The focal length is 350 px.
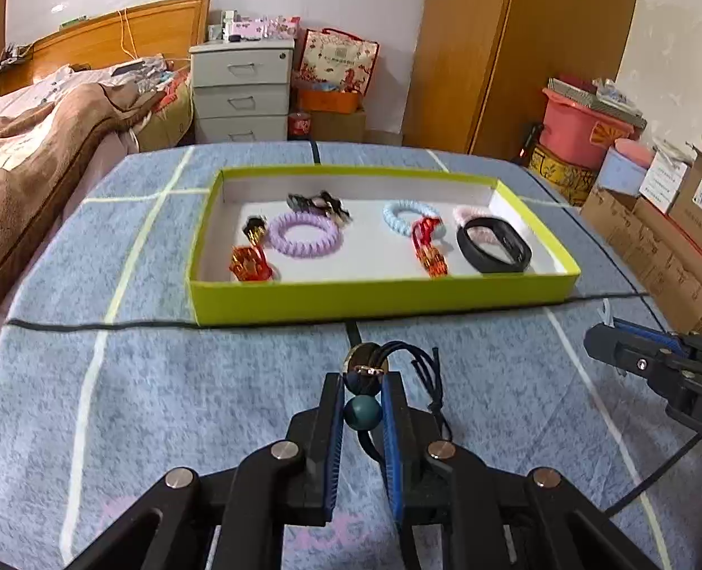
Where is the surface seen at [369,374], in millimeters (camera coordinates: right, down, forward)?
(6, 31, 116)

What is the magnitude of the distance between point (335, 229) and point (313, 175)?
69mm

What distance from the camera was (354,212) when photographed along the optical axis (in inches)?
11.82

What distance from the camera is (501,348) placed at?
0.207m

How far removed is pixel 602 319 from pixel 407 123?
168.0cm

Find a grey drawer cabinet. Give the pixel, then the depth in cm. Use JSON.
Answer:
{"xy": [243, 93], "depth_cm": 113.7}

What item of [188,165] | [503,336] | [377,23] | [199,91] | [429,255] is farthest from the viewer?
[377,23]

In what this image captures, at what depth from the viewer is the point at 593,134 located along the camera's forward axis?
821 mm

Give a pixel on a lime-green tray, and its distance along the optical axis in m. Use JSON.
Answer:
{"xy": [383, 298], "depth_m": 0.201}

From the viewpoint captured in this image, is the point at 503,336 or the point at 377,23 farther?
the point at 377,23

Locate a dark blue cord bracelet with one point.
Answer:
(362, 413)

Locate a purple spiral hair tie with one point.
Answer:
(303,236)

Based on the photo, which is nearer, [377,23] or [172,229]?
[172,229]

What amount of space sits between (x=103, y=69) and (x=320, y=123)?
1131 mm

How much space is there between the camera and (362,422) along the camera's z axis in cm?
10.5

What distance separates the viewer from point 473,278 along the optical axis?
20.4 cm

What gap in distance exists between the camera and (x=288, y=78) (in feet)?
3.715

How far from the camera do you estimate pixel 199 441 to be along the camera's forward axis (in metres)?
0.143

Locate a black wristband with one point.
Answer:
[496, 245]

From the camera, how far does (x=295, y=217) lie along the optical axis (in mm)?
272

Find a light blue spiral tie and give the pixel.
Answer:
(404, 217)

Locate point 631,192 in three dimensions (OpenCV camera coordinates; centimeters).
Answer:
(81.9, -28.0, 74.1)

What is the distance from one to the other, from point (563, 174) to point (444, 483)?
1171 mm
